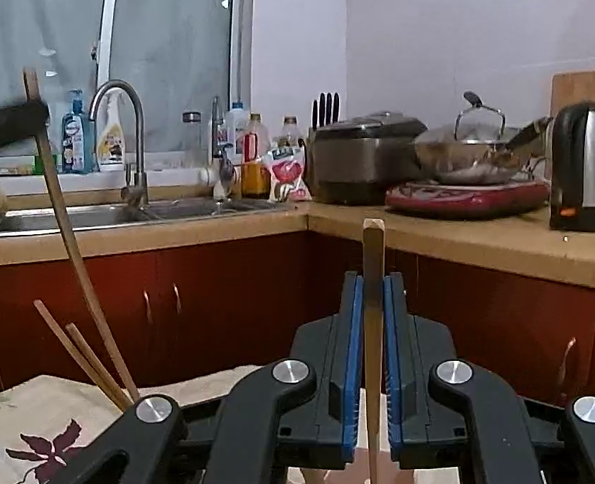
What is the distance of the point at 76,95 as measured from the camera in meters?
1.259

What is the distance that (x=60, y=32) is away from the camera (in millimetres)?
1335

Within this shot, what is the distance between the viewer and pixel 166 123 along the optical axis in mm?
1585

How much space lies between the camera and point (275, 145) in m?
1.391

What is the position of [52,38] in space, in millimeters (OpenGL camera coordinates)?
(-954, 699, -1327)

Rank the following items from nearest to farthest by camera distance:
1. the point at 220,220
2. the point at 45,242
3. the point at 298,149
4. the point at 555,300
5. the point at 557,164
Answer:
the point at 555,300 < the point at 557,164 < the point at 45,242 < the point at 220,220 < the point at 298,149

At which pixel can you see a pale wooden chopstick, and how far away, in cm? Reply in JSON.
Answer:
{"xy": [372, 245], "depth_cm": 11.0}

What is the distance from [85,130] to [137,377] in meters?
0.811

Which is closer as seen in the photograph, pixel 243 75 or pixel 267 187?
pixel 267 187

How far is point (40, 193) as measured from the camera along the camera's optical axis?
1.207 meters

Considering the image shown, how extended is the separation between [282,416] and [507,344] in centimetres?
65.4

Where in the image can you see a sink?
(125, 213)

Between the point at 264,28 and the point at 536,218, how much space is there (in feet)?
4.039

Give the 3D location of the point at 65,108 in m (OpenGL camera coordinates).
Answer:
(-0.789, 0.400, -1.261)

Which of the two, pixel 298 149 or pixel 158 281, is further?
pixel 298 149

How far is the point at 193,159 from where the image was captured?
61.06 inches

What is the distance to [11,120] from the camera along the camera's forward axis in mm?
163

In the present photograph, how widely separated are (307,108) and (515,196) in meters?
1.027

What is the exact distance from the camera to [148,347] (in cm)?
89.6
